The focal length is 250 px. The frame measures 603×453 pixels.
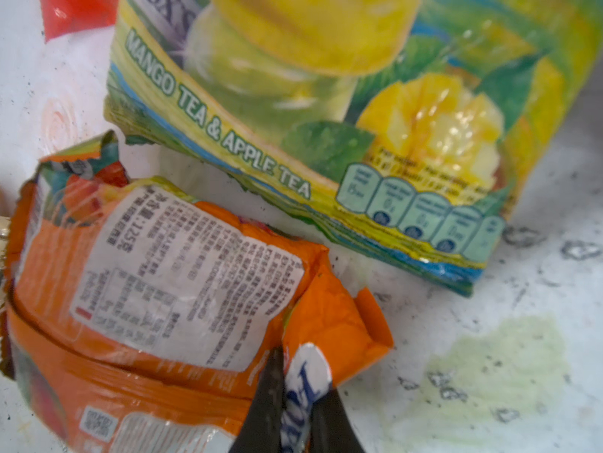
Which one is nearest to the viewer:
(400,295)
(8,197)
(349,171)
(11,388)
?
(349,171)

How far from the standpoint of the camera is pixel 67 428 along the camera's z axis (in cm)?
7.8

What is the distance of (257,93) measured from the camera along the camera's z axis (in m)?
0.063

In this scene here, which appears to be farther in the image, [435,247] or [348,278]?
[348,278]

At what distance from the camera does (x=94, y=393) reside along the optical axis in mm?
73

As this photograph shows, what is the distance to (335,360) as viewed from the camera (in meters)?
0.070

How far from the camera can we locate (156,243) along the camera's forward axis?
7.2 cm

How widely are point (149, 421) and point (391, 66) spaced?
11.0cm

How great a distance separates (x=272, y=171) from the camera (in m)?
0.071

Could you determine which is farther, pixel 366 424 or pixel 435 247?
pixel 366 424

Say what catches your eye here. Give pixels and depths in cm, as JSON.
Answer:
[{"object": "orange packet", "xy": [163, 275], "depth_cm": 7.2}, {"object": "green-yellow mango tea packet", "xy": [297, 98], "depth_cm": 6.0}]

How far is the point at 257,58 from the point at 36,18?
16.8 cm

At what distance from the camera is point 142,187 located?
76 millimetres

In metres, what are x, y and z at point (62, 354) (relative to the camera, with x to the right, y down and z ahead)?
(-0.067, 0.034, 0.071)

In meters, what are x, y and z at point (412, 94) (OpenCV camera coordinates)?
(0.023, -0.026, 0.053)

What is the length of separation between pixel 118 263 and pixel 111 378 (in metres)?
0.031

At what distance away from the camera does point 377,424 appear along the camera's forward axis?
0.097 m

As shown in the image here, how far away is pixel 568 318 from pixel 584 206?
2.9 centimetres
